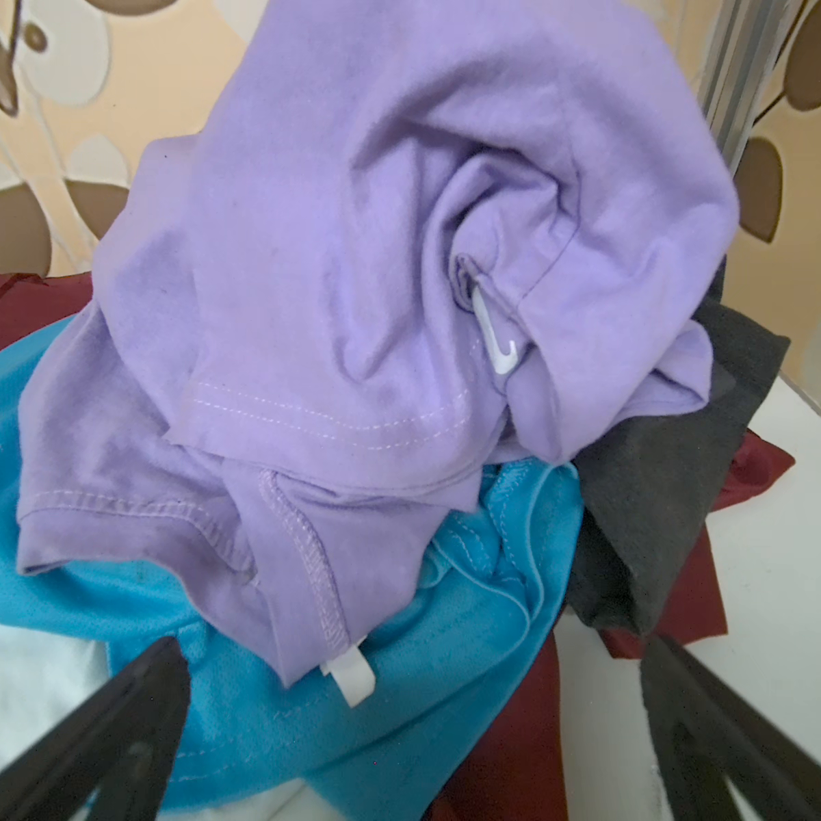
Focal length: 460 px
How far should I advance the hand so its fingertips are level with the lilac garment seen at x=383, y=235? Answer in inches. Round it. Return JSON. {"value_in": 3}
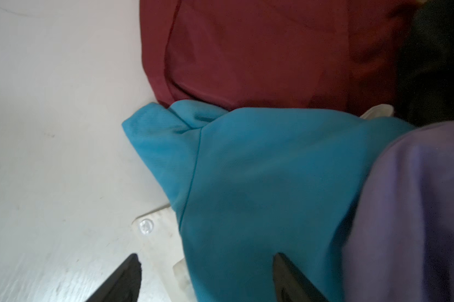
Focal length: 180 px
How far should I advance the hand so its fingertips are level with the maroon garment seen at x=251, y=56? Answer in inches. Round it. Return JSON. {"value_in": 4}
